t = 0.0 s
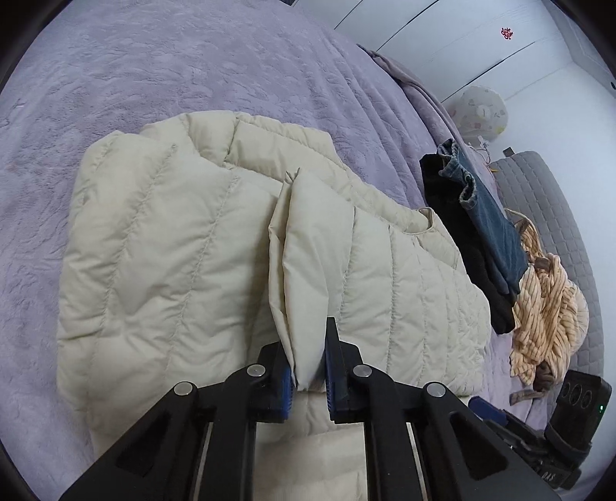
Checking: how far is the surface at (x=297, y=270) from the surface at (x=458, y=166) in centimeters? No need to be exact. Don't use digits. Thirty-three centimetres
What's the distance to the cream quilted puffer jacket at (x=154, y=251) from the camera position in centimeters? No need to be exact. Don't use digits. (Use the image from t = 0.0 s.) Nine centimetres
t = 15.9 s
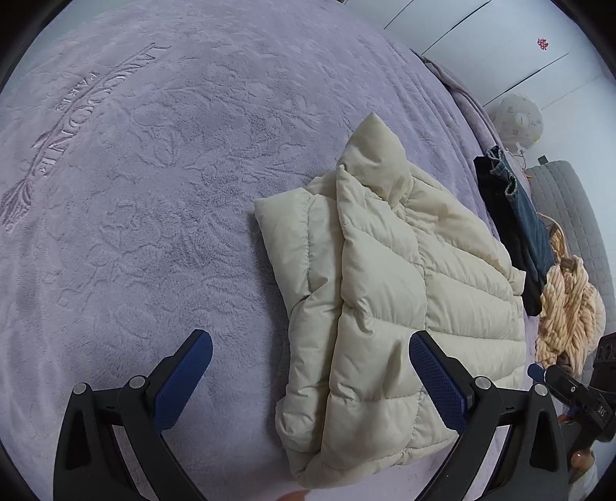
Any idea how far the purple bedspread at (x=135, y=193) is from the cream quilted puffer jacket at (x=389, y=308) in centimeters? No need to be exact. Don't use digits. Fifteen centimetres
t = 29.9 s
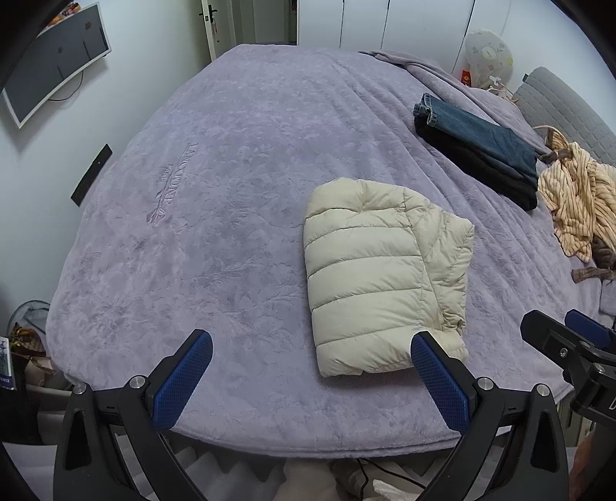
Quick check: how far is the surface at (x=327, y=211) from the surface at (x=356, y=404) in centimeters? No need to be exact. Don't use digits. Twenty-six centimetres
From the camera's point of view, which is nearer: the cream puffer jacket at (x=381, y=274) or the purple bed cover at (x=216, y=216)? The cream puffer jacket
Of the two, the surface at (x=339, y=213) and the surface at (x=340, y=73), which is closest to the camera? The surface at (x=339, y=213)
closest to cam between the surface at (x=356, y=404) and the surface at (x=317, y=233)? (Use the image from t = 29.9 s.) The surface at (x=356, y=404)
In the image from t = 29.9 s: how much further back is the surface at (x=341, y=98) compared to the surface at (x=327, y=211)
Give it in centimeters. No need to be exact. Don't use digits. Twenty-seven centimetres
